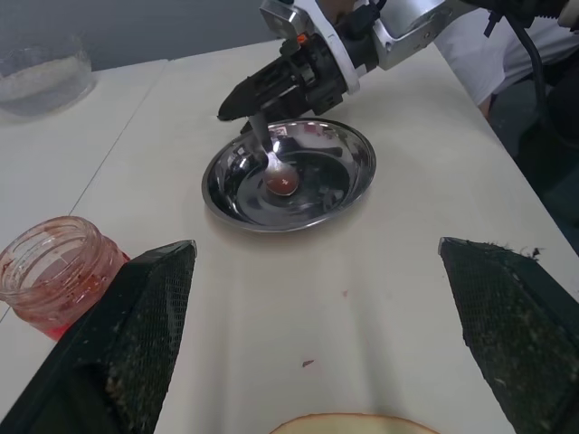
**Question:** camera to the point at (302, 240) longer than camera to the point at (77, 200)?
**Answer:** no

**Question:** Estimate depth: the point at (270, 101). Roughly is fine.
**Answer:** Looks like 29 cm.

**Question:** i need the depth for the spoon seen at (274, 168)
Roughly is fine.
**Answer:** 30 cm from the camera.

